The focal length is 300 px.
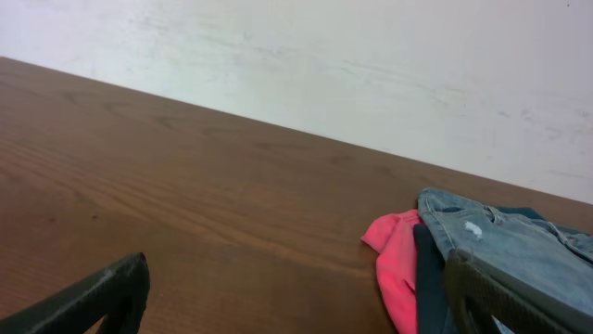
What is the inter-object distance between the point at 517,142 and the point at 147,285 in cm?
66.7

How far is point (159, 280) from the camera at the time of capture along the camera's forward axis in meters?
0.275

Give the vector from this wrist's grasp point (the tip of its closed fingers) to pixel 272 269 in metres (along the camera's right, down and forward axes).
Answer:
(-0.021, 0.072, 0.216)

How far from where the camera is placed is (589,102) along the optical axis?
0.513 m

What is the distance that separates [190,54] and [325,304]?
53.2 centimetres

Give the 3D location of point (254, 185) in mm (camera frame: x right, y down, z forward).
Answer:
(-57, 28, 436)

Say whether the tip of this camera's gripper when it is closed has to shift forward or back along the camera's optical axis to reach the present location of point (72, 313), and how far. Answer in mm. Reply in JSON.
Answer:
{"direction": "back", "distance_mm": 30}

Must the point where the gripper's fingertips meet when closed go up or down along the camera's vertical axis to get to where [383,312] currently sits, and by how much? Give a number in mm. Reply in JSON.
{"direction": "down", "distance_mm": 107}

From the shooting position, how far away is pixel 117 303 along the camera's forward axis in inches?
3.14

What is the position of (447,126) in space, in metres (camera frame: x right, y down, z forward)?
(0.295, -0.075, 0.573)

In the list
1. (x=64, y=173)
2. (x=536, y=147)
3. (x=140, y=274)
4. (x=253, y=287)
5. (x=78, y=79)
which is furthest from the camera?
(x=78, y=79)

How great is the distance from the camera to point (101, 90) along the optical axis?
24.50 inches

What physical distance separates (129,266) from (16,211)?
13.15 inches

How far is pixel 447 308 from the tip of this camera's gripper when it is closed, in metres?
0.219

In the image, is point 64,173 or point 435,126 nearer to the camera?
point 64,173

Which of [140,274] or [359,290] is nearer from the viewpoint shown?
[140,274]

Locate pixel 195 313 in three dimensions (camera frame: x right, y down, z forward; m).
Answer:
(-0.084, 0.126, 0.255)

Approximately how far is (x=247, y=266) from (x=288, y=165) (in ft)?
0.733

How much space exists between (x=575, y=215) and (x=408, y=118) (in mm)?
343

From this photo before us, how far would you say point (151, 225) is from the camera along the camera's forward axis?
0.330 metres

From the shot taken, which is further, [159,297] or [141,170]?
[141,170]

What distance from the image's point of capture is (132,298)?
87 millimetres

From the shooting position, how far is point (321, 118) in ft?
2.003

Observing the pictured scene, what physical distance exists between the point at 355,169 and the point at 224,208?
25.4 cm

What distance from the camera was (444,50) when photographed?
0.519 metres

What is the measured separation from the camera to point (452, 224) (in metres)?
0.346

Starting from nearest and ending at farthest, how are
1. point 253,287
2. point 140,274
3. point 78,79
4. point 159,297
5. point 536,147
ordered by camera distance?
1. point 140,274
2. point 159,297
3. point 253,287
4. point 536,147
5. point 78,79
